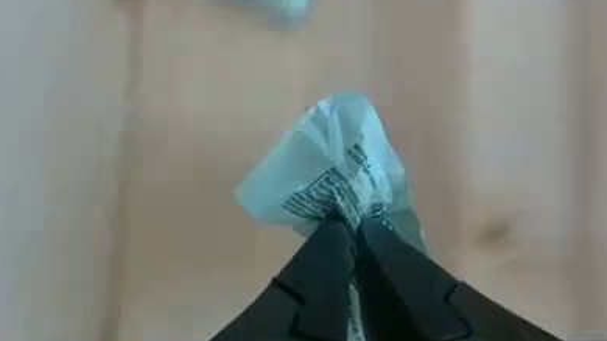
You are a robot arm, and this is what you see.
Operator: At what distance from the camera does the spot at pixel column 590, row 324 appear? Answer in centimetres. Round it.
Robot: 14 cm
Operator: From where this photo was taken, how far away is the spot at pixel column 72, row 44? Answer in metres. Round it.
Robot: 0.13 m
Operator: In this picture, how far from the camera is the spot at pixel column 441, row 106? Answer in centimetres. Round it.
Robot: 14 cm
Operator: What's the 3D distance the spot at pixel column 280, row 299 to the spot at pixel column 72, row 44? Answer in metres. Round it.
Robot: 0.10 m
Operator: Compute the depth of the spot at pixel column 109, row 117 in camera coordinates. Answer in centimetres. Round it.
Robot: 13 cm
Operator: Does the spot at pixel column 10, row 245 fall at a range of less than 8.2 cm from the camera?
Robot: nope
